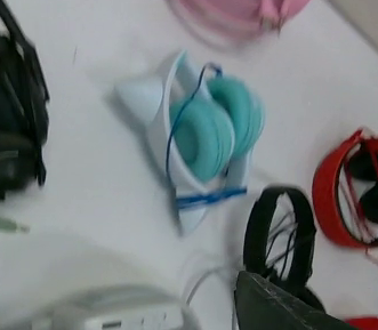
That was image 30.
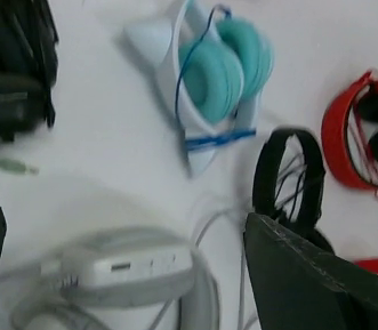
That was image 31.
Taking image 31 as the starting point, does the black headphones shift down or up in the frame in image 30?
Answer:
down
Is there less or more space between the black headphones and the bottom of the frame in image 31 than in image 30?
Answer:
more
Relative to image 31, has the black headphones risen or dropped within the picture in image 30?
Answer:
dropped
